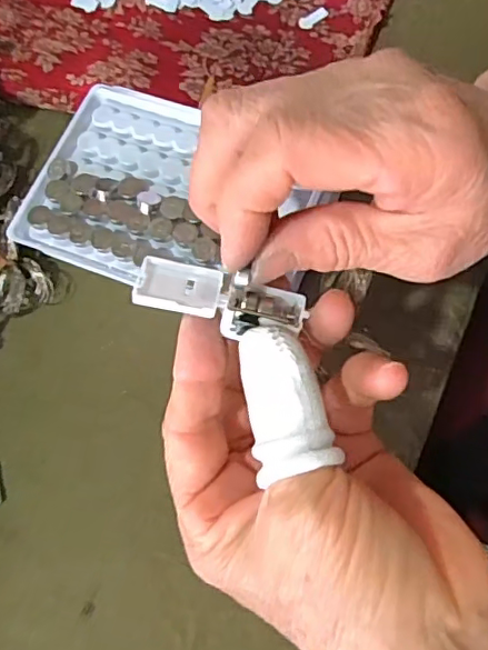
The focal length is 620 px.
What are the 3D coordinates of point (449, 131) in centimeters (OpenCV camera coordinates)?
(5.3, -5.0, 16.0)

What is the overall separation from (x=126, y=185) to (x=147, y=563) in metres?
0.169

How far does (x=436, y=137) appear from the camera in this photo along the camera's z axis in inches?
6.29

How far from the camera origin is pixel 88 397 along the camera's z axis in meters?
0.292

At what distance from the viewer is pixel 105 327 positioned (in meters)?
0.302

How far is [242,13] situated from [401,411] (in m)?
0.245

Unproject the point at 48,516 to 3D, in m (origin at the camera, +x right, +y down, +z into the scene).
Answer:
(-0.086, 0.084, 0.274)

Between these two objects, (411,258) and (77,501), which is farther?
(77,501)

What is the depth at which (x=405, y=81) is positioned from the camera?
16.7 cm

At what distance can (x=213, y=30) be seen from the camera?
13.82 inches

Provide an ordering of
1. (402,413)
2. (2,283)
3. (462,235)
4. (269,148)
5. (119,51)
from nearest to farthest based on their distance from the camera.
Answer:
1. (269,148)
2. (462,235)
3. (402,413)
4. (2,283)
5. (119,51)

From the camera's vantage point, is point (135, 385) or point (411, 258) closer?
point (411, 258)

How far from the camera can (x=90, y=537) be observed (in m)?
0.271

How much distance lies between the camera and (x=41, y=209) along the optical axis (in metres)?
0.287

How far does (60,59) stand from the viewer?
0.352 m

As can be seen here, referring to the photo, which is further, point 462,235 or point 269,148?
point 462,235

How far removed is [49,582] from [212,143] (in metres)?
0.196

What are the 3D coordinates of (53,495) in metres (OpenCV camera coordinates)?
(-0.085, 0.076, 0.277)

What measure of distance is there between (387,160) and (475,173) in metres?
0.027

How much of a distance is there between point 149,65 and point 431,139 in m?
0.230

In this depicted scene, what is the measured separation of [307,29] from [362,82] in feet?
0.671

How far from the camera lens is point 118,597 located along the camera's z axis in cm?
26.2

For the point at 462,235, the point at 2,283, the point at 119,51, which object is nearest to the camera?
the point at 462,235
